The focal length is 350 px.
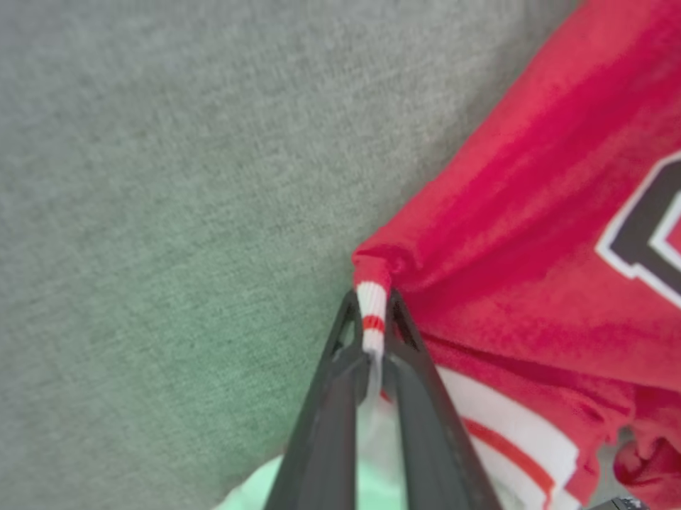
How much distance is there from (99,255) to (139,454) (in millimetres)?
68

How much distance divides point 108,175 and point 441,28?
0.091 m

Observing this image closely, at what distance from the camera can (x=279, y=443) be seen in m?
0.118

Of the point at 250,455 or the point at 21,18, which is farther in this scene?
the point at 250,455

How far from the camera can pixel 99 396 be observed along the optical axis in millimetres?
112

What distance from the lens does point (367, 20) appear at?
0.081 meters

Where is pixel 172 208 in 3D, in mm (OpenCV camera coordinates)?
(-43, -12, 95)

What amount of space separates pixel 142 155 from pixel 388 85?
6.4 cm

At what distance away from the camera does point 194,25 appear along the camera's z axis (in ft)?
0.272

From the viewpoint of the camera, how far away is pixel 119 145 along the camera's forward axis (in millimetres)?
91

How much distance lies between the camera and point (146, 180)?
93mm

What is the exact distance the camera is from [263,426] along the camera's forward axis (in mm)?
116

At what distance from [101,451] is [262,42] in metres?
0.133

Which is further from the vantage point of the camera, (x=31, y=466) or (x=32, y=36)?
(x=31, y=466)

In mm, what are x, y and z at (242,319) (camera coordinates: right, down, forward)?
(-28, 18, 104)

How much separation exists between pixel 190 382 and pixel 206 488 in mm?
45

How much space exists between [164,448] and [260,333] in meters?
0.053

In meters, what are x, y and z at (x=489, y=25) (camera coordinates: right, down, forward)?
(0.037, -0.057, 0.080)

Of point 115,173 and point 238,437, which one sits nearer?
point 115,173

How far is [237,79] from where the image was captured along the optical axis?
8.6 cm

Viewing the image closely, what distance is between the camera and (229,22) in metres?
0.082
